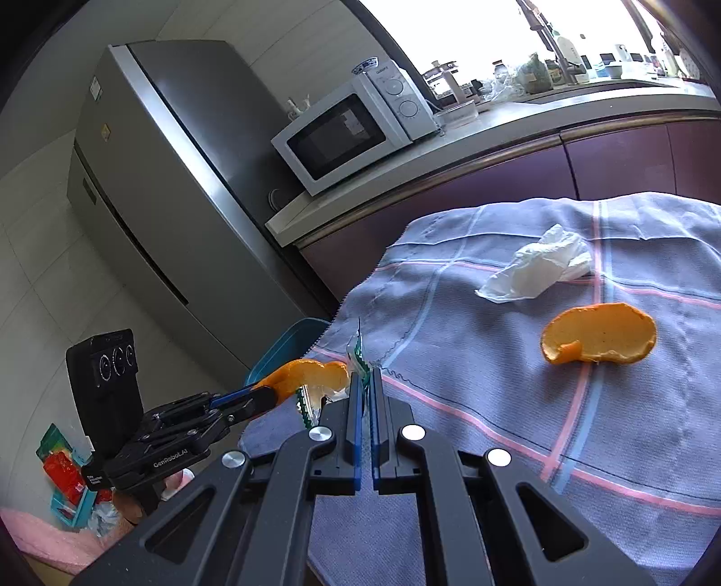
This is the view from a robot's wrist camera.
### If you measured straight from the spot at pixel 162,183 to the spot at pixel 421,317 with a ruler, what would you get?
78.0cm

### From the spot at pixel 482,353, how far is the spot at pixel 277,390?
15.7cm

### Taking depth into account, what's the distance between the spot at pixel 242,345 and the spot at pixel 147,307?
62.1cm

### Which lies at the greater depth: the spot at pixel 162,183 or the spot at pixel 277,390?
the spot at pixel 162,183

### How far does the camera sit from the spot at pixel 147,307?
107.7cm

